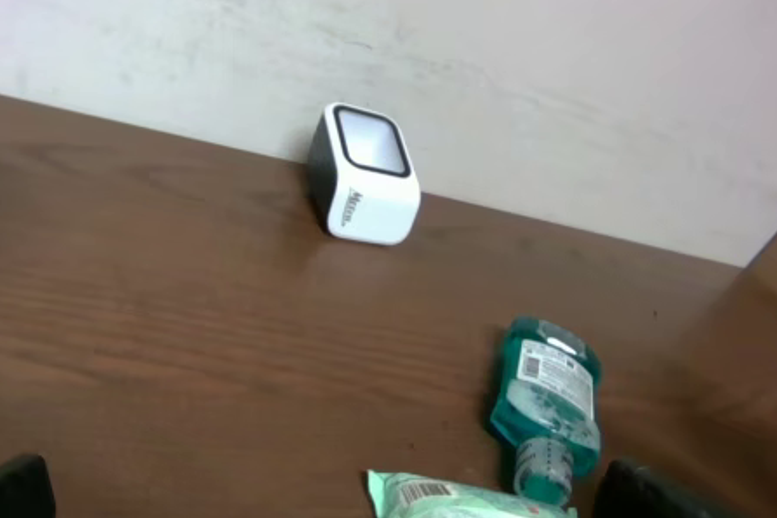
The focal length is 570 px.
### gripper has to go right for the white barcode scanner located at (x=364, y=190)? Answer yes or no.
yes

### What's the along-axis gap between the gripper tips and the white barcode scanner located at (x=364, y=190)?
40.7 cm in the pointing direction.

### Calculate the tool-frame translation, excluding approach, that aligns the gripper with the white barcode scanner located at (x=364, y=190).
Move the gripper 3.7 cm to the right and 6.6 cm down.

